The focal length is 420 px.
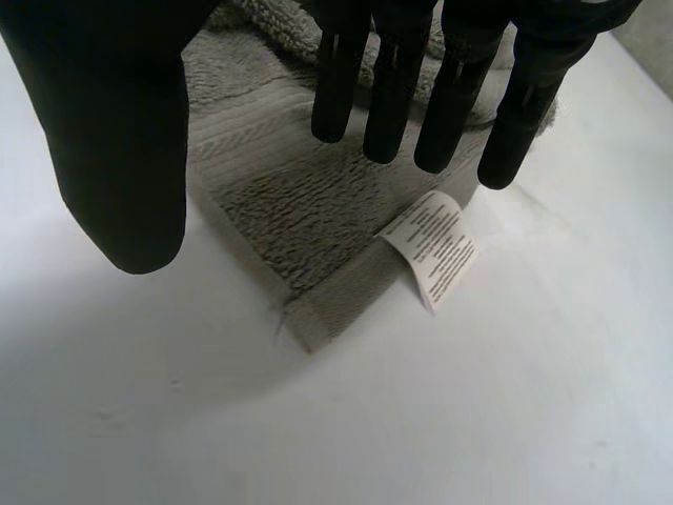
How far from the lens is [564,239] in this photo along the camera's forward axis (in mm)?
244

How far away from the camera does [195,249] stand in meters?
0.135

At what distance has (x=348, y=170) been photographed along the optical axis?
0.173 metres

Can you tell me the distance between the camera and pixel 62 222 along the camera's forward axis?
12.4 centimetres

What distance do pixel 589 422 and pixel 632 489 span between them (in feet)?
0.100

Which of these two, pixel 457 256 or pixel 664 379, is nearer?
pixel 457 256

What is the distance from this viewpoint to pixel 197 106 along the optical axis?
159mm

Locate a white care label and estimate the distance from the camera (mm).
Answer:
(433, 247), 177 mm

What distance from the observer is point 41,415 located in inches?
4.05

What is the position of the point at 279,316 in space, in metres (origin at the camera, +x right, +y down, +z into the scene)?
(-0.018, 0.022, 0.138)

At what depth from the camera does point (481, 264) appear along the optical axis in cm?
20.1

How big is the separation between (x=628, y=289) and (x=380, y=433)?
0.663ft

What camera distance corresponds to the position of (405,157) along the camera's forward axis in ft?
0.640

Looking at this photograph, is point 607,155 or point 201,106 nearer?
point 201,106

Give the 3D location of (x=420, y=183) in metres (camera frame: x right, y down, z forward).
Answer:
(0.040, -0.030, 0.192)

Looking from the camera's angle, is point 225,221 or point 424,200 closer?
point 225,221

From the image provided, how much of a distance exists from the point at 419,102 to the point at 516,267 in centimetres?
9.7

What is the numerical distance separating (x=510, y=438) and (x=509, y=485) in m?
0.017
